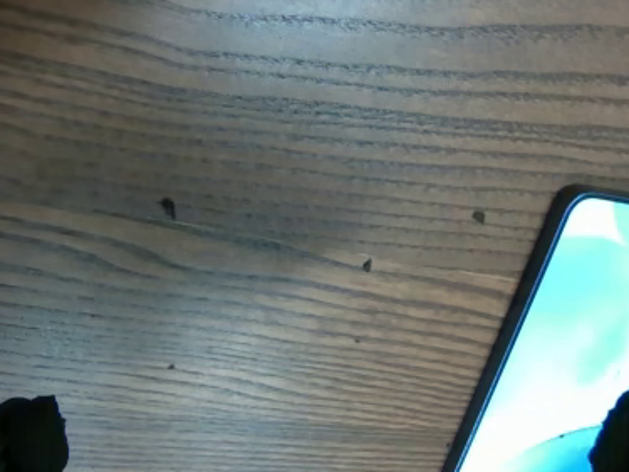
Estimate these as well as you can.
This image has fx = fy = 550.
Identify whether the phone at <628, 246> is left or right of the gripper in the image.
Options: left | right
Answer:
right
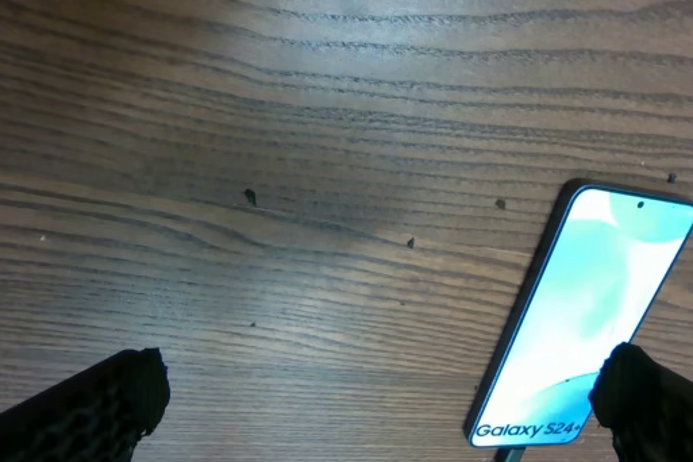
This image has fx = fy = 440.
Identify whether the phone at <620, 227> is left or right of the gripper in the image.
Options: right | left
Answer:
right
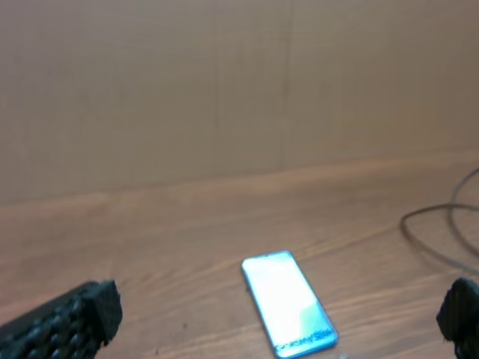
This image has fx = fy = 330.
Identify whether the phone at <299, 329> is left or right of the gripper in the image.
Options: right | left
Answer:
right
